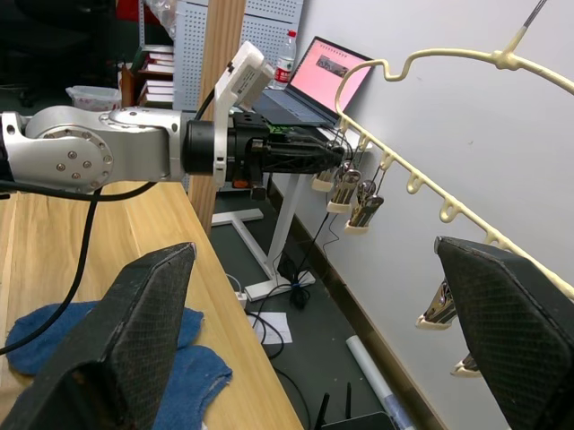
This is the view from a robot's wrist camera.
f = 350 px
**How much farther into the scene does the point at (460,288) lie than the point at (550,302) (centimetres)? Leave out the unit.**
3

**Say the depth of the point at (82,100). Use centimetres. Leave out the unit.**
166

**Compute the depth of the point at (394,405) in camera coordinates. Use centimetres. Leave out the unit.**
101

**What depth does the camera see the point at (213,298) at (centimetres)? Leave out the unit.**
45

**Check which of the point at (463,262) and the point at (150,79) is farther from the camera.**
point at (150,79)

